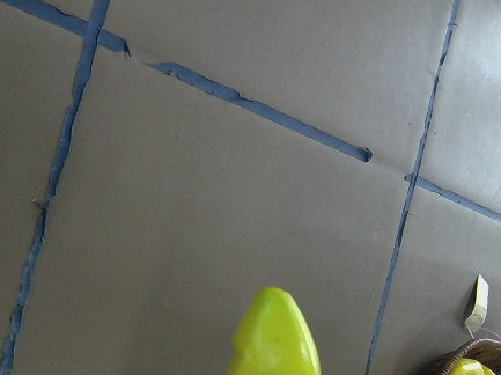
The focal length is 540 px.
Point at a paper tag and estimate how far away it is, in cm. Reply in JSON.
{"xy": [473, 322], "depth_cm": 71.5}
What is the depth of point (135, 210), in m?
0.367
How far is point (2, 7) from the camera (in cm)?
29.4
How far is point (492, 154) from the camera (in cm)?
70.4
